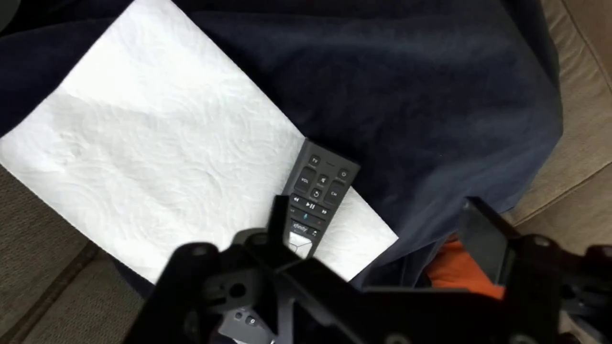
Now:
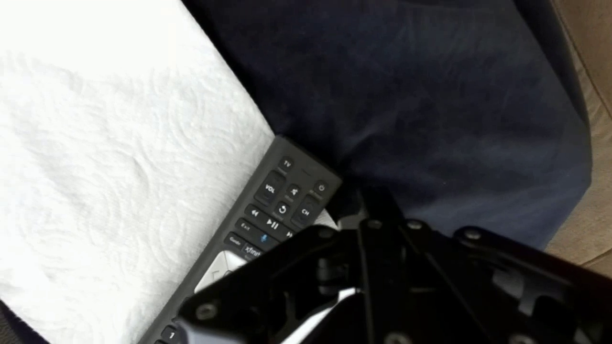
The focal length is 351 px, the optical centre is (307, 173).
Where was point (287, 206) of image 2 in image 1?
[319, 191]
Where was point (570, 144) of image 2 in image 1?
[542, 108]
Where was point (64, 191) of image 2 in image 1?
[162, 203]
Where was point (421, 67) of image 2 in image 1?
[417, 64]
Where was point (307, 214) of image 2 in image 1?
[335, 195]
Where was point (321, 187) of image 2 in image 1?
[343, 173]
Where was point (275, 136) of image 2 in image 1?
[305, 138]
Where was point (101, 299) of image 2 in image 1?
hidden
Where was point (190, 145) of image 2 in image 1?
[244, 155]
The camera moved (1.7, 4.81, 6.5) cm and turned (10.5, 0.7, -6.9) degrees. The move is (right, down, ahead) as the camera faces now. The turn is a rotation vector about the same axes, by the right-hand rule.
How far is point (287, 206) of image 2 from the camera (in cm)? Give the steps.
Match in image 1: (319, 191)
Lens distortion: small
With the camera's turn undone = (319, 191) rotated by (-10.5, -0.7, 6.9) degrees = (309, 258)
Parallax in y = 258 - 206 = 52 px
Pixels from centre = 258 - 173 = 85 px
Depth = (focal length * move down - pixels from centre * move ahead) / parallax = (351 * 4.81 - 85 * 6.5) / 52 = (1688.31 - 552.5) / 52 = 1135.81 / 52 = 21.8 cm
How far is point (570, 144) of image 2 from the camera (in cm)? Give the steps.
Match in image 1: (542, 108)
Lens distortion: small
With the camera's turn undone = (542, 108) rotated by (-10.5, -0.7, 6.9) degrees = (536, 201)
Parallax in y = 201 - 144 = 57 px
Pixels from centre = 201 - 173 = 28 px
Depth = (focal length * move down - pixels from centre * move ahead) / parallax = (351 * 4.81 - 28 * 6.5) / 57 = (1688.31 - 182) / 57 = 1506.31 / 57 = 26.4 cm
